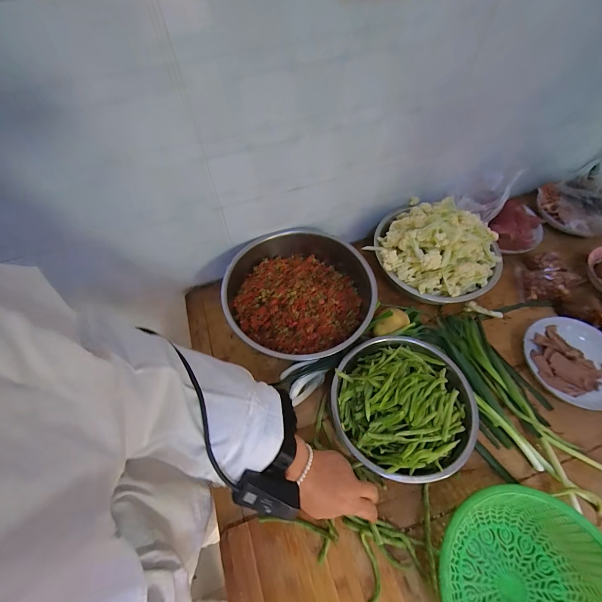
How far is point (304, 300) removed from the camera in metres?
0.609

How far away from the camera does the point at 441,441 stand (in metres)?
0.467

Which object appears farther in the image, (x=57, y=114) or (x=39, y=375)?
(x=57, y=114)

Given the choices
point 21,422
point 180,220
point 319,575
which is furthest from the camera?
point 180,220

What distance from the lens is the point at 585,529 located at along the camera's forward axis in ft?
1.375

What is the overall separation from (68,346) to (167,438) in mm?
140

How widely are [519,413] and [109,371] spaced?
2.023 feet

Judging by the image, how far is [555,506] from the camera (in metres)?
0.430

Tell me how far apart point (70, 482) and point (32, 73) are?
0.456 meters

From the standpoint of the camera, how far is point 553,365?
0.581 metres

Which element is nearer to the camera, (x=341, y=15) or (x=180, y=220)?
(x=341, y=15)

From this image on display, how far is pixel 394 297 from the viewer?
672 mm

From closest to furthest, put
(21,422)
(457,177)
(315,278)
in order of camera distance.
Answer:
(21,422)
(315,278)
(457,177)

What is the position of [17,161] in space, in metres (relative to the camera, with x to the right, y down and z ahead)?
(-0.388, -0.192, 0.421)

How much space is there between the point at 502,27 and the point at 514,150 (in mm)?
332

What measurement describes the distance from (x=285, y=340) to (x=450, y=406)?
0.289 m

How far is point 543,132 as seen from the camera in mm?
714

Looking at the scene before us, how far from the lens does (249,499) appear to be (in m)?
0.326

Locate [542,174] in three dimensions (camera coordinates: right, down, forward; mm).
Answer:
(630, -330, 814)

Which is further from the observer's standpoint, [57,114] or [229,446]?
[57,114]

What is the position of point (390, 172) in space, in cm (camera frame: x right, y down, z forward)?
(18.7, -27.0, 65.2)

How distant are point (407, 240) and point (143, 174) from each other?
47.3 cm

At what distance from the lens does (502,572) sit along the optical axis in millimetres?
450
